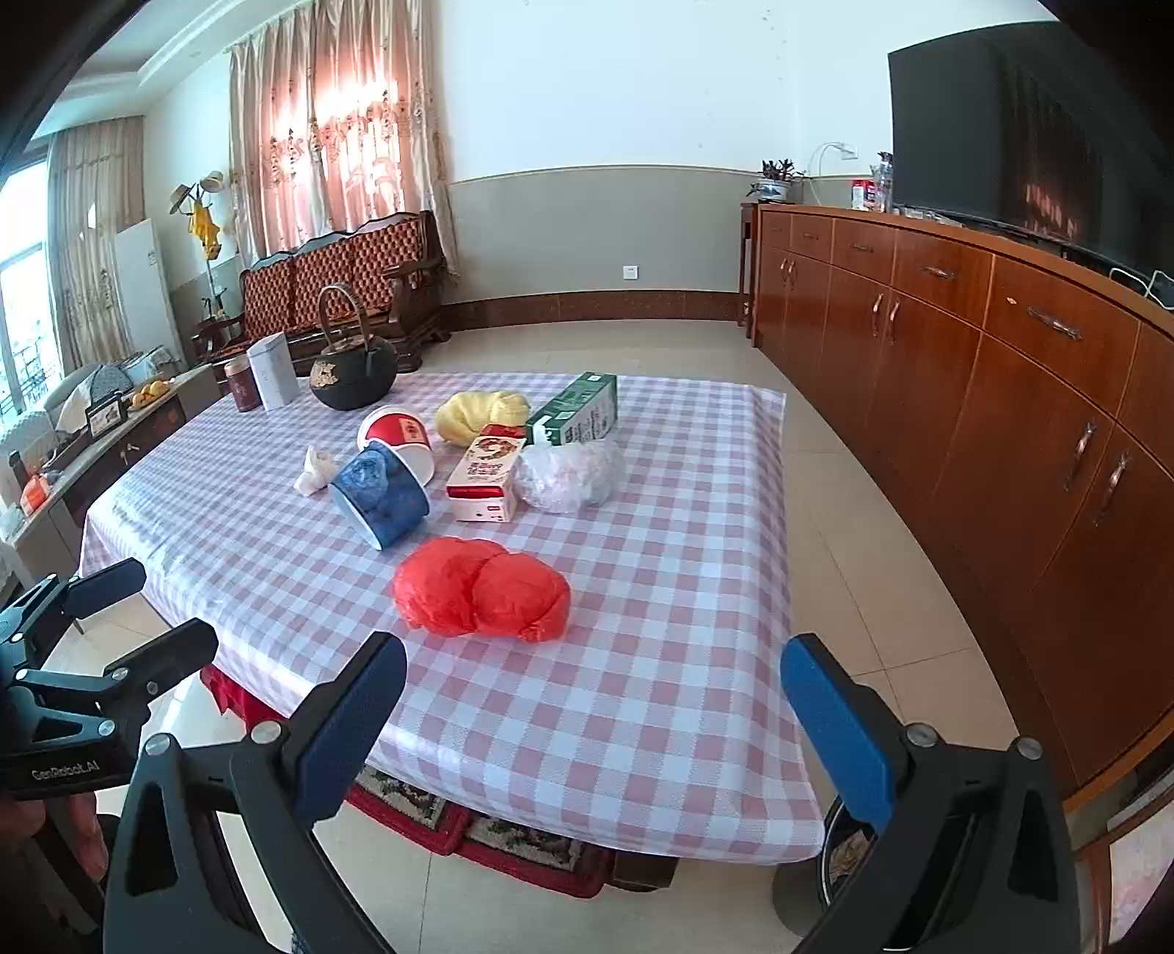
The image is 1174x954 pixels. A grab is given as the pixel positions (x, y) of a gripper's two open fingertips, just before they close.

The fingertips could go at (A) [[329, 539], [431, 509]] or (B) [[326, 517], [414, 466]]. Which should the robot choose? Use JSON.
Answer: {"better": "B", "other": "slips"}

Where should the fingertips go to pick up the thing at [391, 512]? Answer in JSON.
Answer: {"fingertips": [[323, 510], [417, 470]]}

